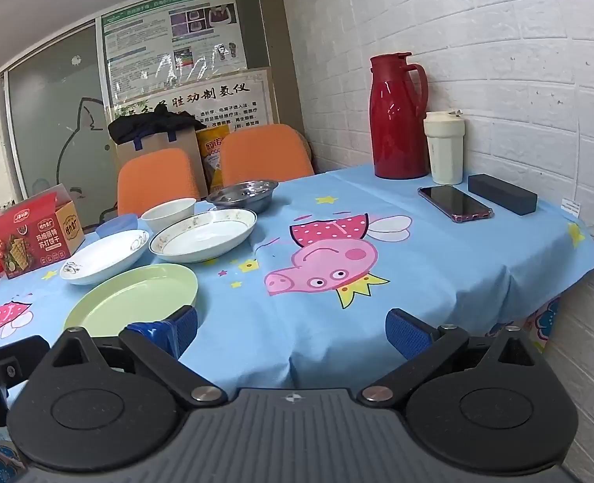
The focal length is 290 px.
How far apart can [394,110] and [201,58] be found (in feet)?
4.07

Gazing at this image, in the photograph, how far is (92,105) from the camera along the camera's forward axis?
123.7cm

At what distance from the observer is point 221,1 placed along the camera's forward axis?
3.866 feet

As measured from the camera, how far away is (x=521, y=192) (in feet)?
1.21

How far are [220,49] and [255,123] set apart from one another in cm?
48.1

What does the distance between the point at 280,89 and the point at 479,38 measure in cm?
127.6

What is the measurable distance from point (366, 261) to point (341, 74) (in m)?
0.91

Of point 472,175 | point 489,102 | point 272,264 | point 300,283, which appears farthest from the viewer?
point 472,175

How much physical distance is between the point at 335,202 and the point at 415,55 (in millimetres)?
438

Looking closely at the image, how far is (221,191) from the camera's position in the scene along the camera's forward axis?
0.59m

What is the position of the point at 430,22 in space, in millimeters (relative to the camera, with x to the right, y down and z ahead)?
(301, -488, 466)

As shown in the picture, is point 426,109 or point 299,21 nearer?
point 426,109

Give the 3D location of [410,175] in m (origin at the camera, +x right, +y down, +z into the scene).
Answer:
(0.260, -0.150, 0.622)

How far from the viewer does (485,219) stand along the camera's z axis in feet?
1.23

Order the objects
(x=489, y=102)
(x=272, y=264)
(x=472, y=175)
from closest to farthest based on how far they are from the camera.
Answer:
1. (x=272, y=264)
2. (x=489, y=102)
3. (x=472, y=175)

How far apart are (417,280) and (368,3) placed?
0.83 metres

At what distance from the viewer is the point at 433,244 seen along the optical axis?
33.9 centimetres

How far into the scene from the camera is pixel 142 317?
0.947 feet

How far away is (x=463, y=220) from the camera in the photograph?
1.252 ft

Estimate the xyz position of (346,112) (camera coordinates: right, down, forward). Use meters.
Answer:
(0.189, -0.490, 1.029)

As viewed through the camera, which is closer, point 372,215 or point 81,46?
point 372,215

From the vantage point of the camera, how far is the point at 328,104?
1.16 meters

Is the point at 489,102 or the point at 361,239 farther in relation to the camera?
the point at 489,102
